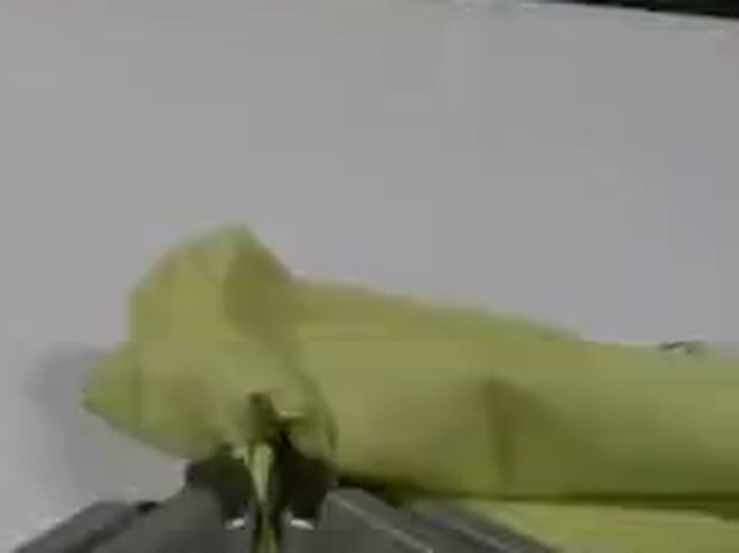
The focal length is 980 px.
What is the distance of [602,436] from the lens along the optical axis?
0.254 metres

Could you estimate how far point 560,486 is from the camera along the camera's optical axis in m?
0.255

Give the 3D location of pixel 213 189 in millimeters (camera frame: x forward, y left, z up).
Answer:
(347, 57, 31)

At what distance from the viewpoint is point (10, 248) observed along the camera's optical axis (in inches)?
11.47

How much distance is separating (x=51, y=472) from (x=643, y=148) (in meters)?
0.316

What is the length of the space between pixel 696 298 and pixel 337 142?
0.479ft

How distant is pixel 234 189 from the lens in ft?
1.147

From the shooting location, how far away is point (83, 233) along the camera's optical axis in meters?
0.306

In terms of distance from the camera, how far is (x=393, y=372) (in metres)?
0.239

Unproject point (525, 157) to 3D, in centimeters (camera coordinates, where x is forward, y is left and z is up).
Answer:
(42.1, -6.3, 5.0)

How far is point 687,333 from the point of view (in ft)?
1.060

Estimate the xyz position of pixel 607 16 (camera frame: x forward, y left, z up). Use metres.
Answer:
(0.625, -0.143, 0.161)

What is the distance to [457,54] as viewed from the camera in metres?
0.518

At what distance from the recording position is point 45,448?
22.4 cm

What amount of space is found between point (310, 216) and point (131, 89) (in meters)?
0.123

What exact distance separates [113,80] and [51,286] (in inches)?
6.50

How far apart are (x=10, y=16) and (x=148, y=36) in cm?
7.2
